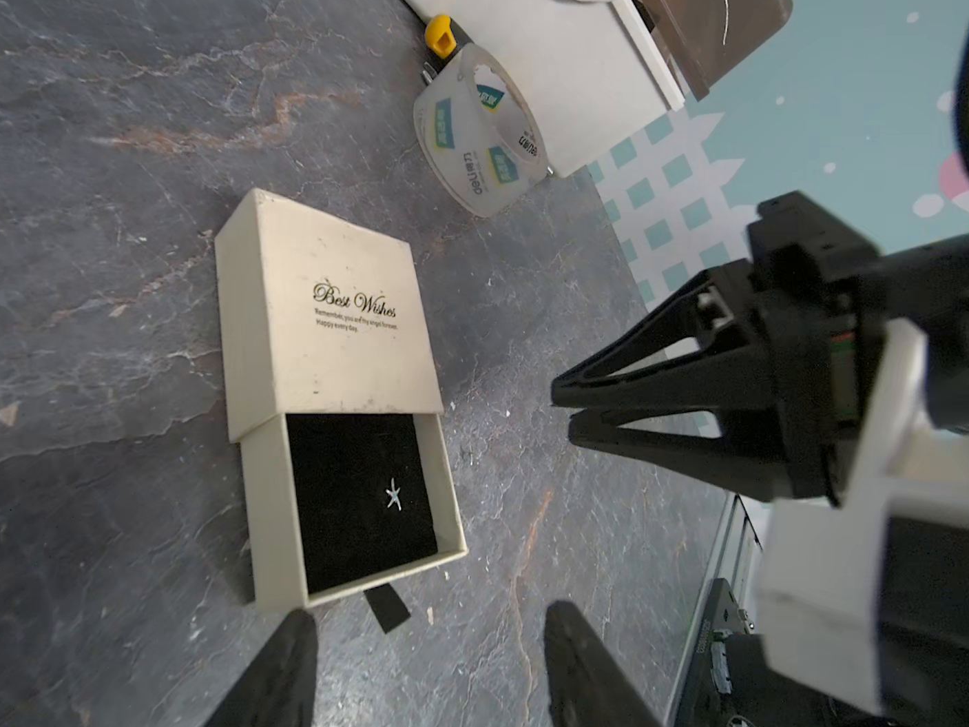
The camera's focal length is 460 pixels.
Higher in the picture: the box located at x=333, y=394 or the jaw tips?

the box located at x=333, y=394

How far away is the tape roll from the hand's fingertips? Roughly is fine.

30 cm

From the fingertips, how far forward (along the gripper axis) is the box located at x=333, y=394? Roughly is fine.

8 cm

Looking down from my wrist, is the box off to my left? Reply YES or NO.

YES

